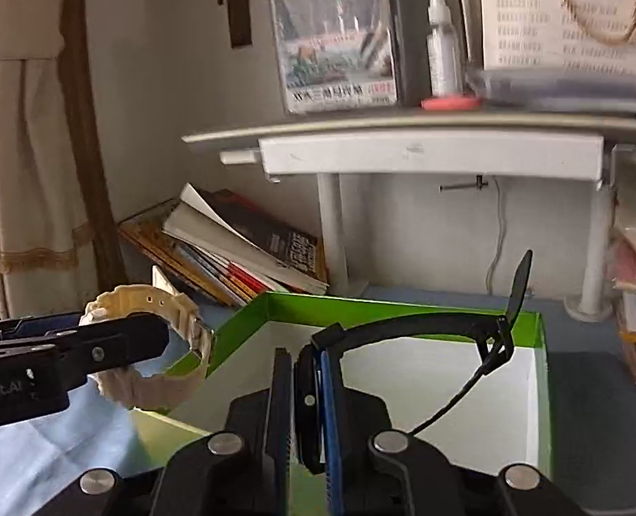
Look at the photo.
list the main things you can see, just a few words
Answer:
two watches, grippers, green box, books, white shelf, bottle, curtain
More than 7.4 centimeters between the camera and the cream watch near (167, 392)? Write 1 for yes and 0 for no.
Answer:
1
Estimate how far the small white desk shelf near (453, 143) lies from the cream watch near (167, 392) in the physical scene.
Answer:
21.7 centimeters.
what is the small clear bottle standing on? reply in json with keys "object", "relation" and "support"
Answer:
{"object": "small clear bottle", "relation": "on", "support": "white shelf"}
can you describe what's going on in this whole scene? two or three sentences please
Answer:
a black gripper in the foreground is holding a black watch in front of an open green box with a white inside, and another gripper on the left has a cream watch. behind them there's a leaning pile of books and a white shelf with a bottle and other items on it. a pale curtain hangs on the left side.
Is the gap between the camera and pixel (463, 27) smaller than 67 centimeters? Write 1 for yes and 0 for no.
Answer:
1
